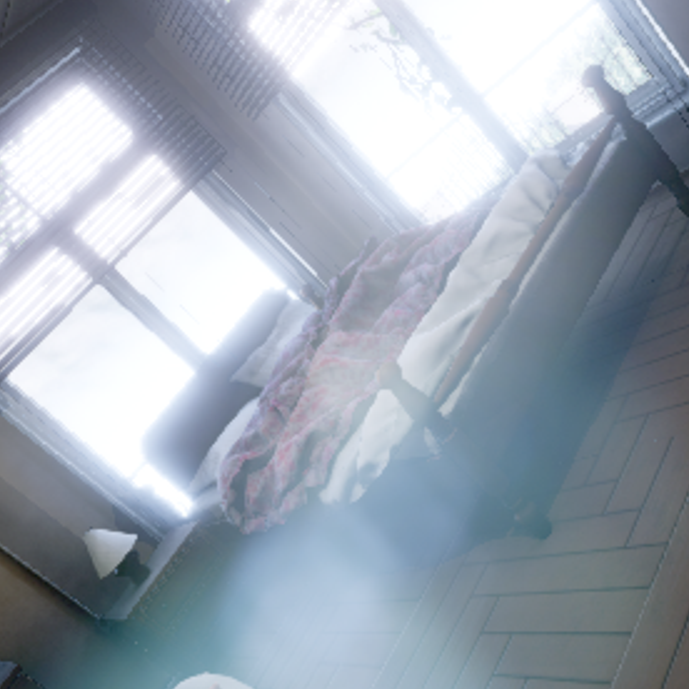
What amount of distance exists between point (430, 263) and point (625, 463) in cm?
149

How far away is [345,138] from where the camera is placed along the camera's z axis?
5022 millimetres

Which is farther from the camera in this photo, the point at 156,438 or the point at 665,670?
the point at 156,438

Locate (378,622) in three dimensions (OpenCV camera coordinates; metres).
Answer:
(0.12, 1.05, 2.85)

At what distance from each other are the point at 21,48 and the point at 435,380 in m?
3.18

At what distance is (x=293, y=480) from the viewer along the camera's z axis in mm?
2950

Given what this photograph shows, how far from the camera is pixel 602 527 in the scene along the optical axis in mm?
2301

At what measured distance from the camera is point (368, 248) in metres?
4.45

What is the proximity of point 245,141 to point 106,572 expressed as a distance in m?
2.92

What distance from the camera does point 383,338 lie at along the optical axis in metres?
3.26

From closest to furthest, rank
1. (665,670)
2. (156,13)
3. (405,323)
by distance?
(665,670) → (405,323) → (156,13)

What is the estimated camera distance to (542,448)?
2945 mm

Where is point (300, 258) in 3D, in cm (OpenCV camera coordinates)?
(-28, -51, 526)

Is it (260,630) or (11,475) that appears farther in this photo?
(11,475)

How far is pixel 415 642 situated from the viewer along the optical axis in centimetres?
256

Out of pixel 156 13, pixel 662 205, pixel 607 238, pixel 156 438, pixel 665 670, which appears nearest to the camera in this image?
pixel 665 670

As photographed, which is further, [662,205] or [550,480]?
[662,205]

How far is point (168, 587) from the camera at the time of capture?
3.65 meters

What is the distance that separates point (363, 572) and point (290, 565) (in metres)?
0.80

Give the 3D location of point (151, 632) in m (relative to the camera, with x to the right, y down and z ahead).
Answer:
(-0.91, 1.36, 3.57)

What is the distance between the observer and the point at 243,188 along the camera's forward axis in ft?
17.2

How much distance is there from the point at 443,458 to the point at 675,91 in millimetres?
2054

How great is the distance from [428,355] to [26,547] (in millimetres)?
2423
